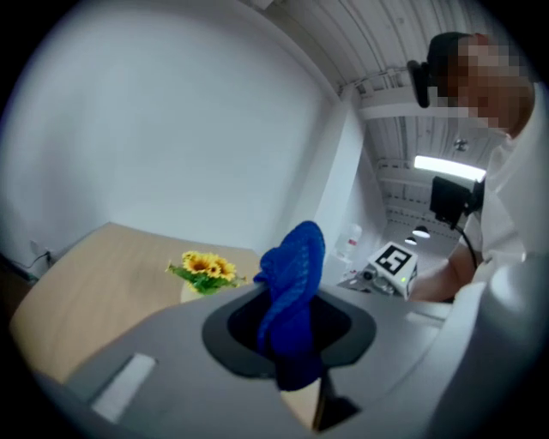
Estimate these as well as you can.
Q: So how far is the point at 389,208 from the point at 223,235 in millimeters? No need to be exact. Format: JSON
A: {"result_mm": 4467}
Q: So how far is the point at 316,106 from the point at 190,219 in millimeters? No need to be exact. Format: JSON
A: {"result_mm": 1516}
Q: So how far is the point at 353,117 from the point at 351,200 in millimeters? No need to be exact. Format: JSON
A: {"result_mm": 1199}
Q: whats closer to the camera the point at 223,235 or the point at 351,200
Format: JSON
A: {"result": "point at 223,235"}
Q: Say the depth of the point at 375,286. [millimeters] No need to be exact. Format: JSON
A: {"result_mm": 170}
Q: In this picture, how far from the camera is the point at 190,219 in millimeters? No need to be exact. Format: JSON
A: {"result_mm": 698}
Q: How far from the camera would you say the point at 353,117 is in millimeters? No need to be exact. Format: JSON
A: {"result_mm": 1090}
Q: Which has the larger depth value, the point at 316,106 or the point at 389,208? Format: JSON
A: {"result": "point at 389,208"}
